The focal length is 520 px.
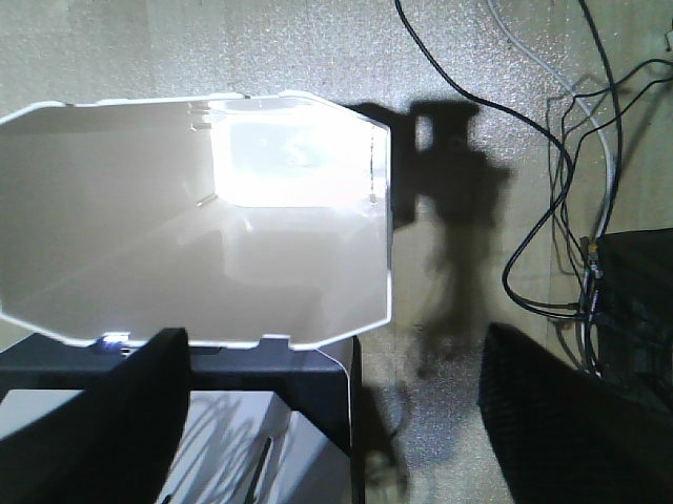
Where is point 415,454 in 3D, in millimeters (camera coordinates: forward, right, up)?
(942, 137, -395)

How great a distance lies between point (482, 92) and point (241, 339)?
565mm

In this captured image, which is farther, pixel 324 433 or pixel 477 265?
pixel 477 265

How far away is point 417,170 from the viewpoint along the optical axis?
2.714 ft

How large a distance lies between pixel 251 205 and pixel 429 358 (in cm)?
39.8

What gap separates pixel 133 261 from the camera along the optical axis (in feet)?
1.731

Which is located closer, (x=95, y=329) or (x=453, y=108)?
(x=95, y=329)

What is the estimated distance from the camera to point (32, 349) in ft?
2.278

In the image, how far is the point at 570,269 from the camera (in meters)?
0.841

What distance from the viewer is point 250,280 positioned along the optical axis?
1.745ft

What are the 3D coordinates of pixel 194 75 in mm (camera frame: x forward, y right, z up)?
(811, -226, 249)

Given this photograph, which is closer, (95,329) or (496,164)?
(95,329)

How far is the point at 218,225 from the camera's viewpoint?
2.283 ft

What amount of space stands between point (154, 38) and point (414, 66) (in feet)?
1.319

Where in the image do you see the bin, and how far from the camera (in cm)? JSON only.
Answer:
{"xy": [200, 232], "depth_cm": 65.1}

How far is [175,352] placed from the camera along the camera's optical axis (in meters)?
0.104

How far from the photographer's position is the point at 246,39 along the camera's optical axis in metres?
0.794

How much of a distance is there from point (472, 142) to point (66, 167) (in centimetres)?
56.4
